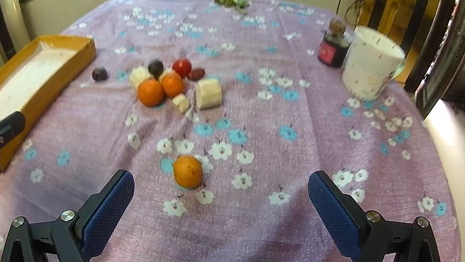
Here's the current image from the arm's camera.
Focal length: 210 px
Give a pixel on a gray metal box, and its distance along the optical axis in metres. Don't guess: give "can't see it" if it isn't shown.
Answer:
can't see it
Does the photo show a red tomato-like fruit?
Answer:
yes
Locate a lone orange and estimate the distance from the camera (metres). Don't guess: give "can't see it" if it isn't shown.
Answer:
[188, 171], 0.18 metres
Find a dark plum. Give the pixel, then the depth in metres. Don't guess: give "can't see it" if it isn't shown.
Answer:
[156, 68], 0.28 metres
